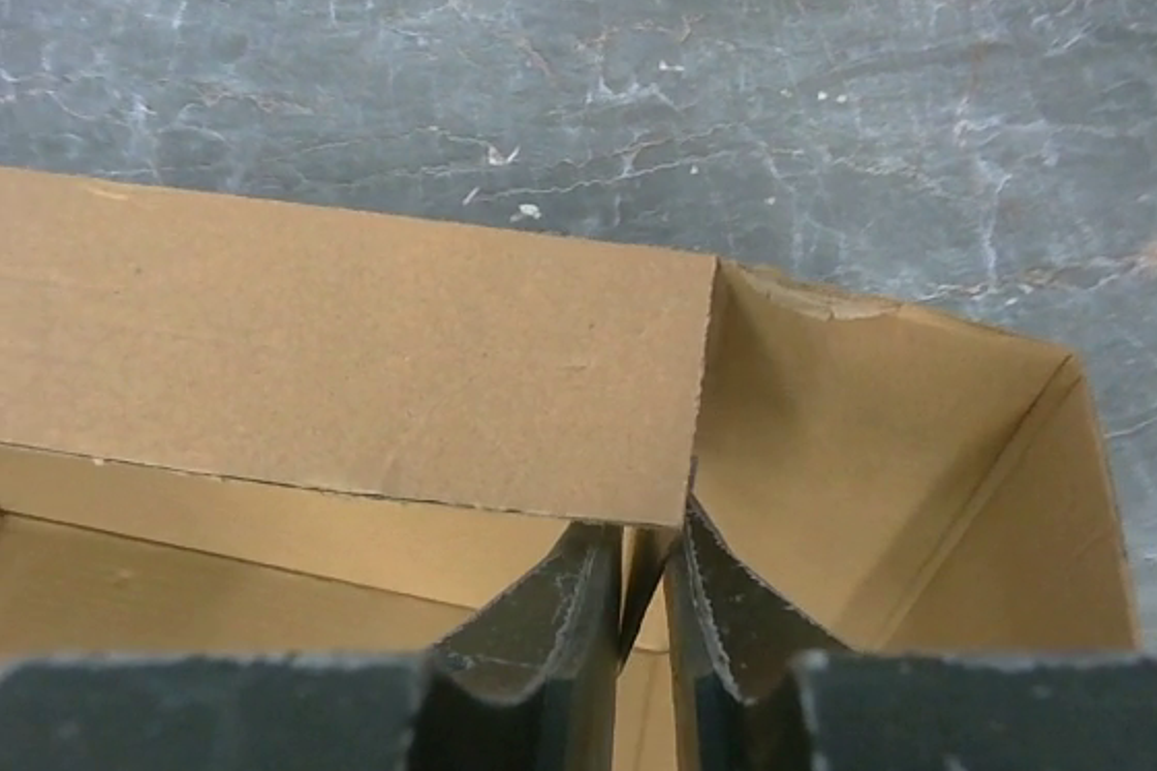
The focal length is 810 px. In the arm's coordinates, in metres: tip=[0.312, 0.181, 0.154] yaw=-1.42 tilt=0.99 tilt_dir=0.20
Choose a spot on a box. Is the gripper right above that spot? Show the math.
Box: at (292, 424)
Going straight down, the gripper lands at: (642, 507)
Error right in the picture ≈ -0.045 m
Error up in the picture ≈ 0.012 m
Picture right, in the arm's axes = (cos(yaw), sin(yaw)) = (cos(-1.42), sin(-1.42)) = (0.150, -0.989)
Picture up, in the arm's axes = (-sin(yaw), cos(yaw)) = (0.989, 0.150)
Move = error right * picture right + error up * picture up = -0.045 * (0.150, -0.989) + 0.012 * (0.989, 0.150) = (0.005, 0.046) m
New position = tip + move = (0.312, 0.181) + (0.005, 0.046) = (0.317, 0.227) m
Distance to move = sqrt(0.005^2 + 0.046^2) = 0.046 m
Lined up (within 0.02 m)? 0.046 >= 0.02, so no
